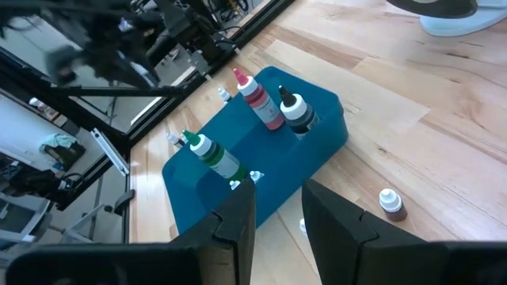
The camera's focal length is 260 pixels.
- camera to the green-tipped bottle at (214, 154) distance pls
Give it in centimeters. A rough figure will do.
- Approx. 36 centimeters
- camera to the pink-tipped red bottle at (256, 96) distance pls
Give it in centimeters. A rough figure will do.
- Approx. 38 centimeters
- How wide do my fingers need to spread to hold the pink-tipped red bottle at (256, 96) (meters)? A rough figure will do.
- Approx. 0.03 meters
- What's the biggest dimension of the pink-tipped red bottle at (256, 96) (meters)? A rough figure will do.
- Approx. 0.12 meters
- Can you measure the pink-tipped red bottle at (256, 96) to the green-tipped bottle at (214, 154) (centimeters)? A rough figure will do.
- Approx. 11 centimeters
